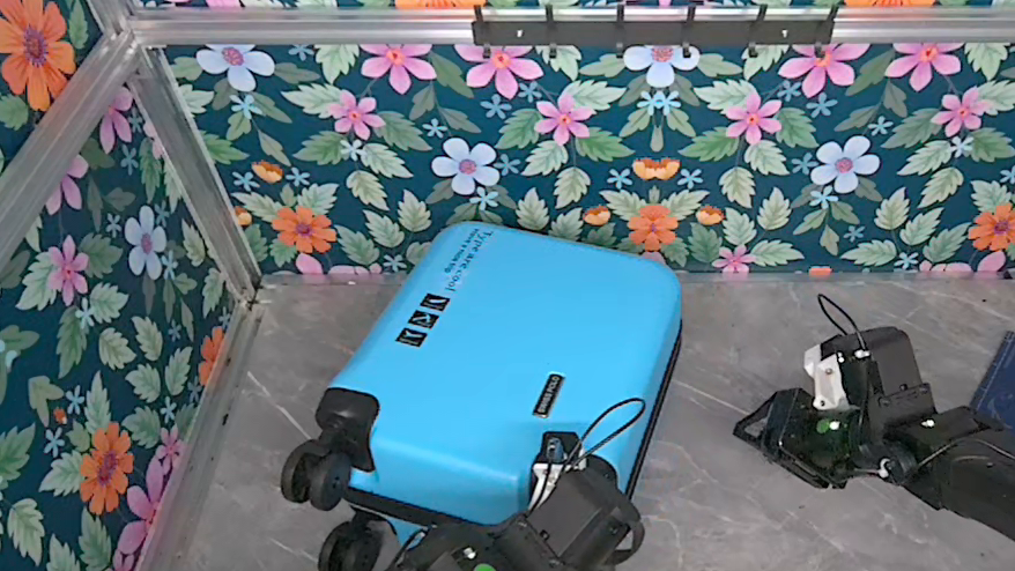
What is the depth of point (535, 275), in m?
0.945
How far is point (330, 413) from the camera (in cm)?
82.6
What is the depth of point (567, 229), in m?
1.196
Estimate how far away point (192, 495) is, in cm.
103.7
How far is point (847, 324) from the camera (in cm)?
117.7
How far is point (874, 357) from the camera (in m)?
0.713
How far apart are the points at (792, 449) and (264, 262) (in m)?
0.840
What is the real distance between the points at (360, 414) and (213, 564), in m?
0.312
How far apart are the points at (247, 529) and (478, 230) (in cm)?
43.7
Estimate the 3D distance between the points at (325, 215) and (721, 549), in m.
0.699
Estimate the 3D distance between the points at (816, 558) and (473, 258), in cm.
51.4
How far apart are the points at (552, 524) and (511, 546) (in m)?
0.034
